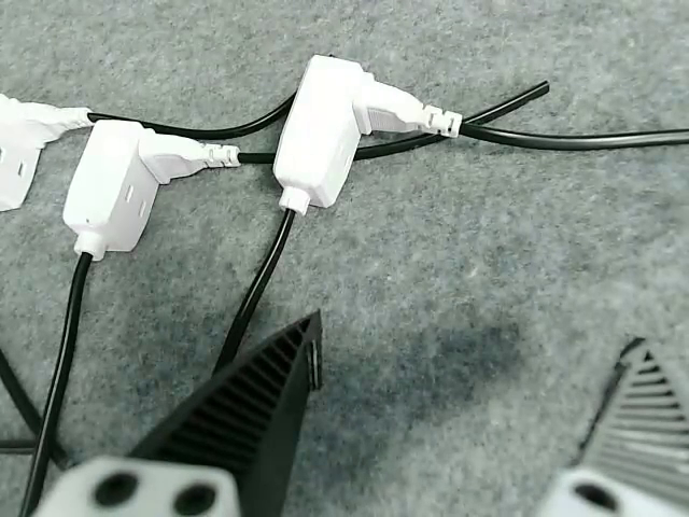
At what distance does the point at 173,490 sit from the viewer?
0.233 ft

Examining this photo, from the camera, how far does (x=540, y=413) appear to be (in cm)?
14.9

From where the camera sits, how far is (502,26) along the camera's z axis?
0.21m

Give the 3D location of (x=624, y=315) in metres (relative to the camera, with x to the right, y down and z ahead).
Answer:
(0.088, 0.018, 0.154)

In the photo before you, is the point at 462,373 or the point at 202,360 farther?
the point at 202,360

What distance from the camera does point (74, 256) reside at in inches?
8.32

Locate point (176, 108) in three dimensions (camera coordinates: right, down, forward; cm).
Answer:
(-8.0, -7.2, 23.3)

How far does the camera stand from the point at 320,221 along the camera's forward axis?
0.19 m

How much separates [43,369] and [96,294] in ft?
0.11

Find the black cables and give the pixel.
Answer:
[259,285]

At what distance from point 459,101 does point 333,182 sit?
64 mm

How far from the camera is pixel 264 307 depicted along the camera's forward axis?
18.1 centimetres

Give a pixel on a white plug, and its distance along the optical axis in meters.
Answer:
(397, 108), 0.178 meters

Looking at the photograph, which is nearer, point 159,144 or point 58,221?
point 159,144

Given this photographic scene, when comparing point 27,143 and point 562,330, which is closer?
point 562,330

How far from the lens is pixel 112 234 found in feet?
0.64

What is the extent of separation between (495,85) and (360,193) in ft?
0.23

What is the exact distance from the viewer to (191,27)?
0.833ft

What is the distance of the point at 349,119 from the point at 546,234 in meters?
0.08
